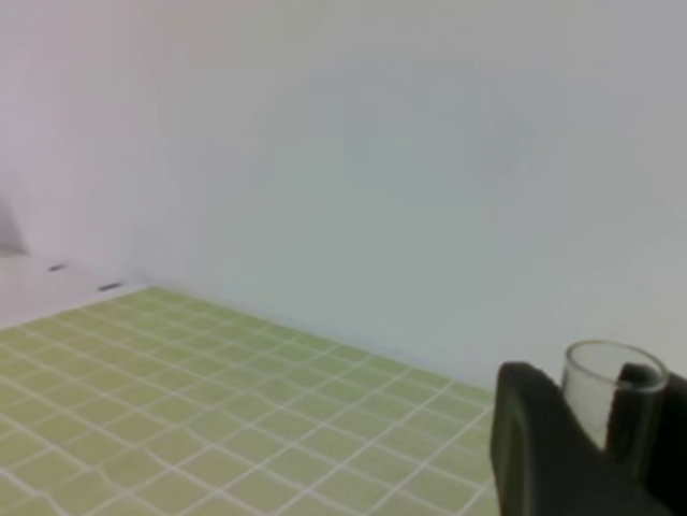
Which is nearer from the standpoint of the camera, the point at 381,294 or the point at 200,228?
the point at 381,294

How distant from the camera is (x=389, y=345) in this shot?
669 mm

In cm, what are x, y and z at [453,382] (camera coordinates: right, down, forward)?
(11.5, 10.0, 62.0)

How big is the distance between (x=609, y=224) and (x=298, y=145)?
1.041 ft

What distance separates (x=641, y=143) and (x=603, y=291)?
11.9cm

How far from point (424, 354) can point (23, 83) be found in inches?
29.02

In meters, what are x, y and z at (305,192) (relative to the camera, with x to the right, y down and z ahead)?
(-0.028, -0.089, 0.692)

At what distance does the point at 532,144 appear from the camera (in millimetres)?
533

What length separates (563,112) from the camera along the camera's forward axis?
51.3cm

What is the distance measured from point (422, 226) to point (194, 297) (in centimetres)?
35.2

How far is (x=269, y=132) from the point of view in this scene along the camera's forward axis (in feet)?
2.303

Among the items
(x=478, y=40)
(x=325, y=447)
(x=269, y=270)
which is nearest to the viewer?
(x=325, y=447)

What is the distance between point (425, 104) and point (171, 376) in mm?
342

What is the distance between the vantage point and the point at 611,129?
0.495 m

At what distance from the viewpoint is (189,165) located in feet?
2.602

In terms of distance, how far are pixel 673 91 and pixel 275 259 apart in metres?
0.428

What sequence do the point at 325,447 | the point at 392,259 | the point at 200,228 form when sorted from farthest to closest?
the point at 200,228 → the point at 392,259 → the point at 325,447

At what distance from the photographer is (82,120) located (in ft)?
2.971

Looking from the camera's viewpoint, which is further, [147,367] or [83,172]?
[83,172]

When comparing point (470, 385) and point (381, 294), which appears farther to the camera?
point (381, 294)

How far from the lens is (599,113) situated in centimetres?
49.7

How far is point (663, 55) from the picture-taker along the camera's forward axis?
462mm

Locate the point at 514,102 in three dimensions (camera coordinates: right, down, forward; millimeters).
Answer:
(149, -142, 535)
